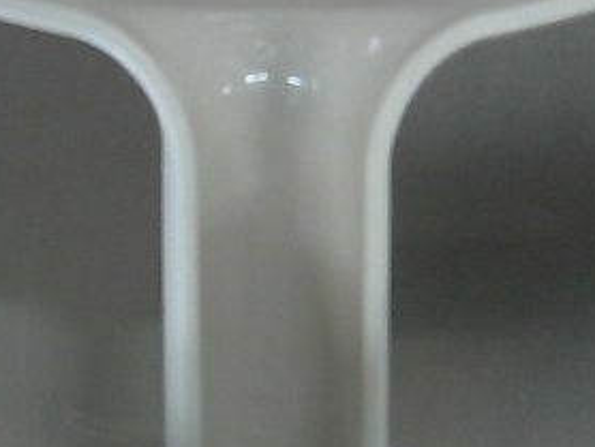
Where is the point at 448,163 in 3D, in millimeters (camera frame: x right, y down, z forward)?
(31, -12, 215)

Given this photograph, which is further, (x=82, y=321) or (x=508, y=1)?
(x=82, y=321)

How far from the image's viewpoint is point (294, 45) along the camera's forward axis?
0.489ft

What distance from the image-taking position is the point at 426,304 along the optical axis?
0.223 meters

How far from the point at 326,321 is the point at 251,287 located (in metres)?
0.013

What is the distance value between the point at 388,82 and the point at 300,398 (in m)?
0.049

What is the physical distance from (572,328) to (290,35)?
4.45 inches

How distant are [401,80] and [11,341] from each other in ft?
0.360

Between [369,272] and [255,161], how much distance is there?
0.078ft

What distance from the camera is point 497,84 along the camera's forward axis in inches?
8.37

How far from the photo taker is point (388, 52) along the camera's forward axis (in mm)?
149

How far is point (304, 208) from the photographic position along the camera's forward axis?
0.492 feet

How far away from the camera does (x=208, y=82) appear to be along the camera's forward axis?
0.146 metres

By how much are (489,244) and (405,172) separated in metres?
0.025

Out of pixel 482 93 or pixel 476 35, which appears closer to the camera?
pixel 476 35

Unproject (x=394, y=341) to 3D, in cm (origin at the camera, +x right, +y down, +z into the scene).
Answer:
(2.1, 2.6, 22.3)

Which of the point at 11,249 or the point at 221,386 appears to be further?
the point at 11,249

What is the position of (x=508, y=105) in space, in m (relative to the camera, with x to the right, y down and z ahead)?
(0.043, -0.024, 0.214)

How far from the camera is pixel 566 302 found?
0.227 metres

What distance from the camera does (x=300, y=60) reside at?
149 millimetres

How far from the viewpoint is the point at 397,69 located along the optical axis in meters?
0.149
